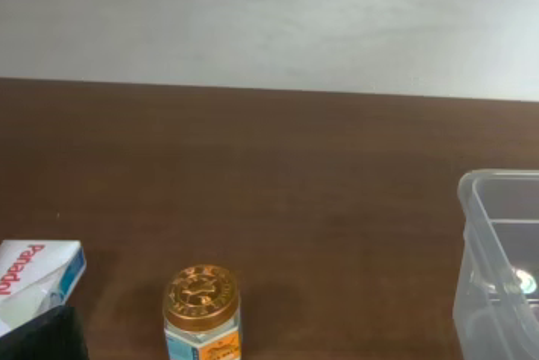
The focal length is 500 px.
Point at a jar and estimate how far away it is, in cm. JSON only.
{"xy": [202, 337], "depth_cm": 25.3}
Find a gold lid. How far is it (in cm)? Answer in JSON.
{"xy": [202, 289], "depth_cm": 26.2}
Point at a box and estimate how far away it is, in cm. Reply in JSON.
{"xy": [25, 284], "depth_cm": 28.2}
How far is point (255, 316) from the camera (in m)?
0.312
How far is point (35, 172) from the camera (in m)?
0.442
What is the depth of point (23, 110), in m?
0.551
